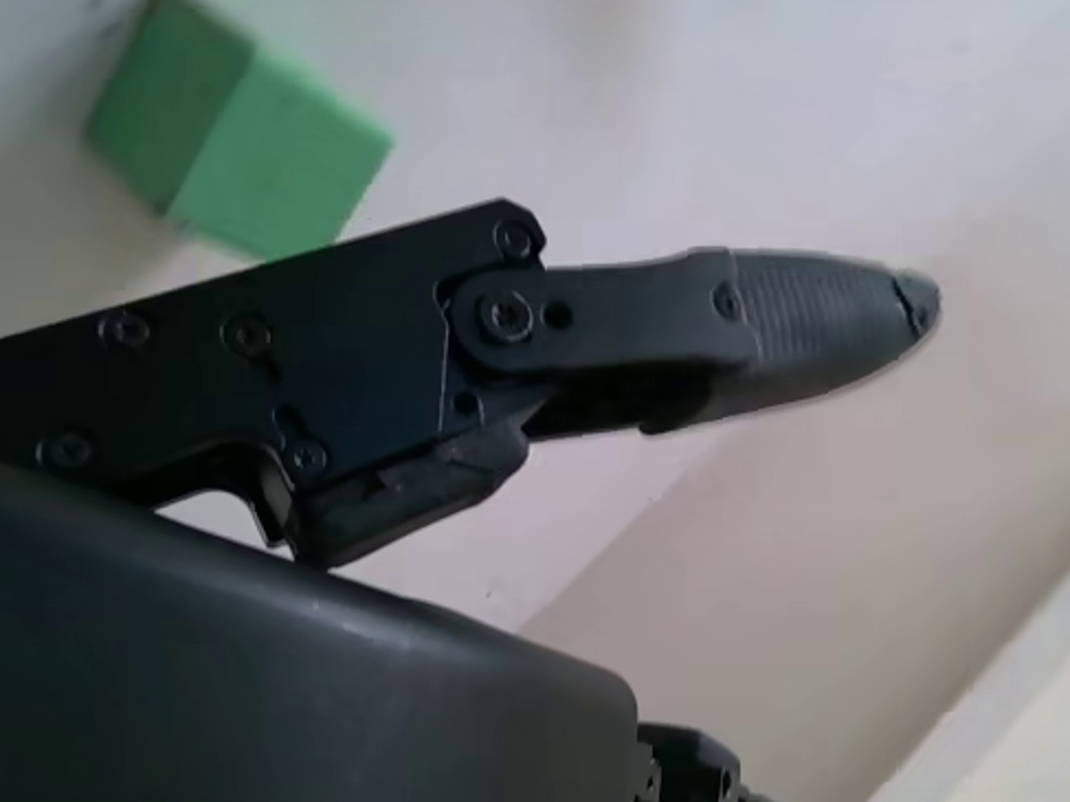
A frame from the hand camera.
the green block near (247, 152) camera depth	20.4 cm
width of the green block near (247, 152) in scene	4.4 cm
